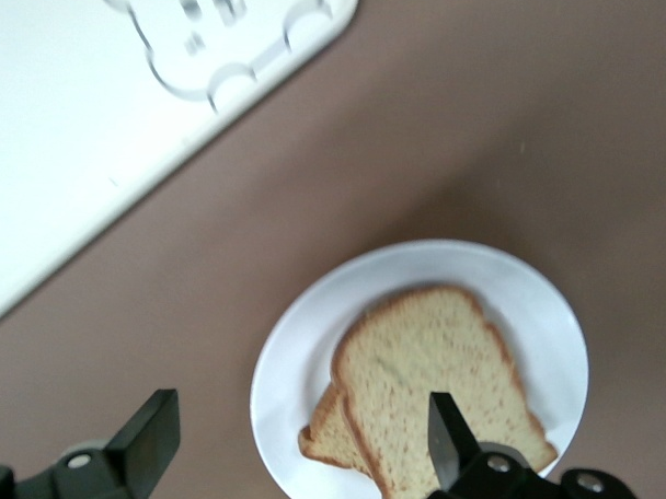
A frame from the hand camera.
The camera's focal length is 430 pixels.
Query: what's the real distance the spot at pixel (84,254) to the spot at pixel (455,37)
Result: 26.7 cm
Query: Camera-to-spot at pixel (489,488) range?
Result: 9.5 cm
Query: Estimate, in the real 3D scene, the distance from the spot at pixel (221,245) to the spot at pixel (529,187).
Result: 20.6 cm
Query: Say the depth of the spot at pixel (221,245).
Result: 27.5 cm
